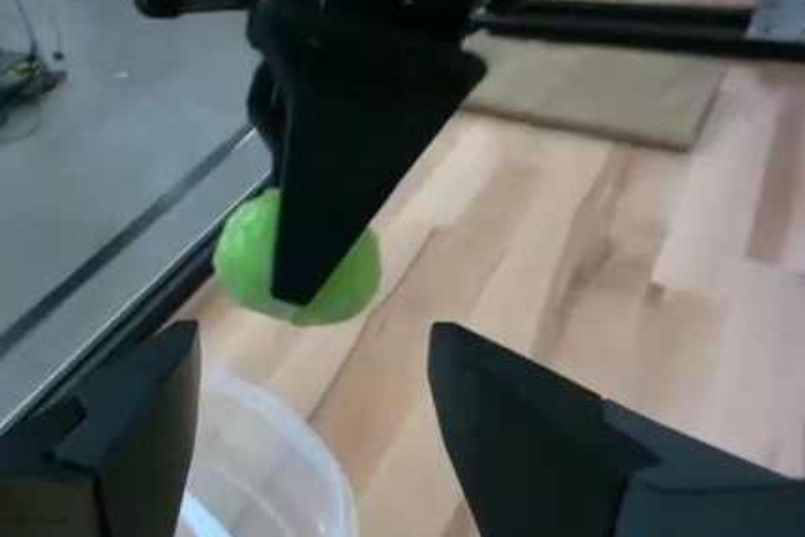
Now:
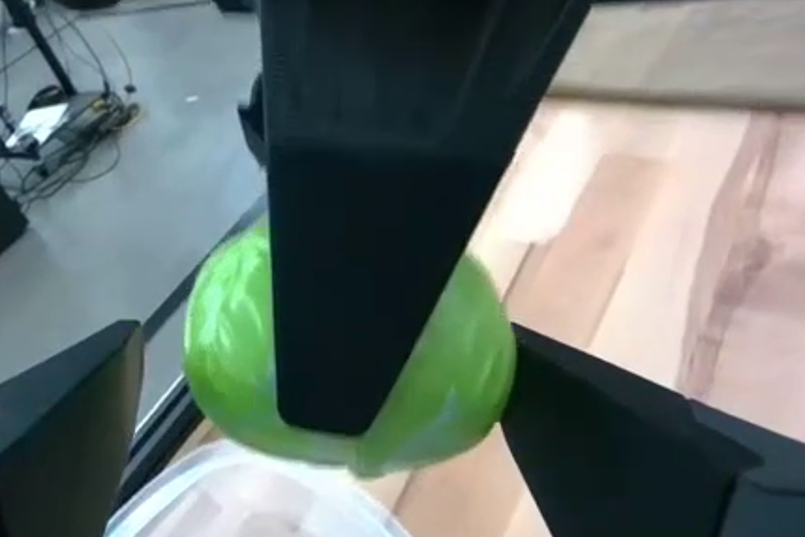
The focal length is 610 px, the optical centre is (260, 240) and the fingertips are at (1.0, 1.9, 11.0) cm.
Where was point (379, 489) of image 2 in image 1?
[297, 402]
